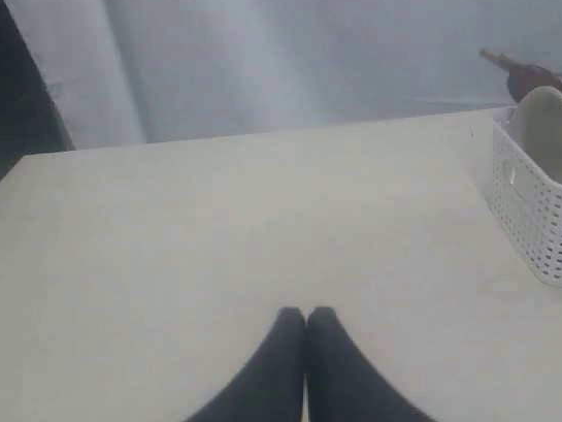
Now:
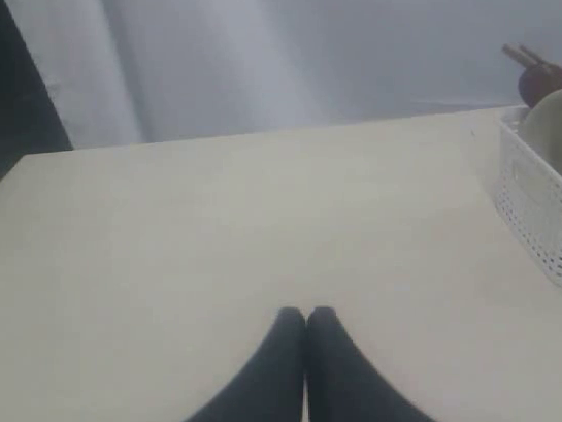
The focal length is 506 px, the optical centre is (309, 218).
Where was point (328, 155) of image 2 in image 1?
[324, 155]
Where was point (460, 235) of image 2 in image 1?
[451, 234]
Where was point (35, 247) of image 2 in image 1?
[35, 244]
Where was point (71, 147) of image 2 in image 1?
[73, 146]
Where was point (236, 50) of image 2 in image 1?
[234, 50]
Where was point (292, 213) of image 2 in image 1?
[287, 211]
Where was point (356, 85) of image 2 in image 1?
[353, 85]
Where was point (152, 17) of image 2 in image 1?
[151, 18]
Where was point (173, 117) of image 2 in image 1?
[172, 117]
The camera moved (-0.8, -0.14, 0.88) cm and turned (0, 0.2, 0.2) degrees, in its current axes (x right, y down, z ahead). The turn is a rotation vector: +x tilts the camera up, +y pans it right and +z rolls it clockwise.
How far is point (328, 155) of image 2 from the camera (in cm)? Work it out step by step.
In image 1: (324, 155)
Lens distortion: small
With the camera's turn undone = (324, 155) rotated by (0, -0.2, -0.2) degrees = (322, 155)
Parallax in x = 322 - 328 = -6 px, too small to triangulate
Estimated depth ~ 64.1 cm
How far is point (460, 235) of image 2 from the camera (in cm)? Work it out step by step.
In image 1: (451, 234)
Lens distortion: small
With the camera's turn undone = (451, 234) rotated by (0, -0.2, -0.2) degrees = (449, 233)
Parallax in x = 449 - 460 = -11 px
Pixels from centre = 449 - 309 = 140 px
Depth = (focal length * move right - pixels from centre * move ahead) / parallax = (506 * (-0.8) - 140 * 0.88) / (-11) = (-404.8 - 123.2) / (-11) = -528 / (-11) = 48.0 cm
